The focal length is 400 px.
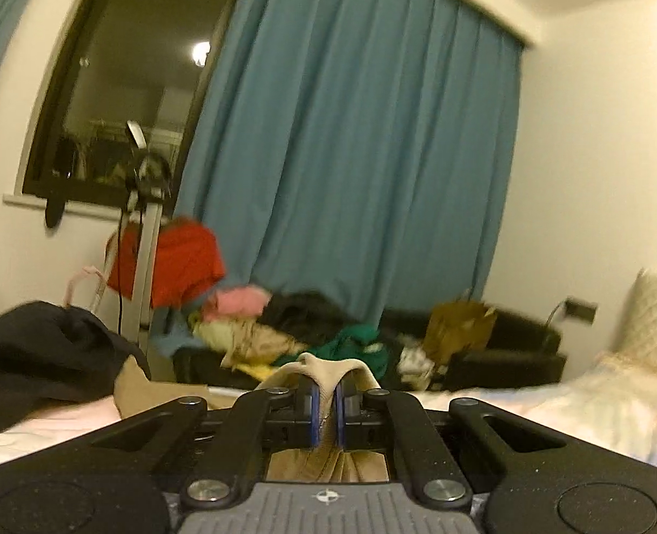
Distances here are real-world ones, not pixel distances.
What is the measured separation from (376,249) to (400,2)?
3.825 feet

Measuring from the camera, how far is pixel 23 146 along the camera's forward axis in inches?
50.47

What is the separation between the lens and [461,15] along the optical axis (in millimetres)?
1717

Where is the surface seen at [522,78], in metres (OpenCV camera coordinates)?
(1.125, -1.095, 1.951)

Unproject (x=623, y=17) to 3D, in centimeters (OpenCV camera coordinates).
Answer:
(155.1, -131.9, 136.7)

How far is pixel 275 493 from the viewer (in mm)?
59

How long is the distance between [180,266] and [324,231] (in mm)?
593

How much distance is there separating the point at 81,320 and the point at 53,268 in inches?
47.30

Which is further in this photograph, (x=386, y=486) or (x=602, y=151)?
(x=602, y=151)

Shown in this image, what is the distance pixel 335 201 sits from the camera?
1540mm

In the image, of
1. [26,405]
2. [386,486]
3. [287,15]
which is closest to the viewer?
[386,486]

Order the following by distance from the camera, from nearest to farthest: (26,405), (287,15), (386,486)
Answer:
(386,486) < (26,405) < (287,15)

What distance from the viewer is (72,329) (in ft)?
1.505

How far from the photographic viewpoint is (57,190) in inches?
54.66

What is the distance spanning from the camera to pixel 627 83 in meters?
1.389

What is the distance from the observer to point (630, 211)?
137.7 cm

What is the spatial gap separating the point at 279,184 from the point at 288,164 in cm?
8.2

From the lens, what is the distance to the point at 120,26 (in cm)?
138.2

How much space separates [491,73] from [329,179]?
116.0 centimetres

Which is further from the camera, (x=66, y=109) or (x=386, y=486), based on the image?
(x=66, y=109)

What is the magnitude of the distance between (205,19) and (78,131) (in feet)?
2.456

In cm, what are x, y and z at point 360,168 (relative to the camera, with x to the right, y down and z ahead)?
(12.7, -39.4, 157.9)

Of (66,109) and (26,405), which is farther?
(66,109)
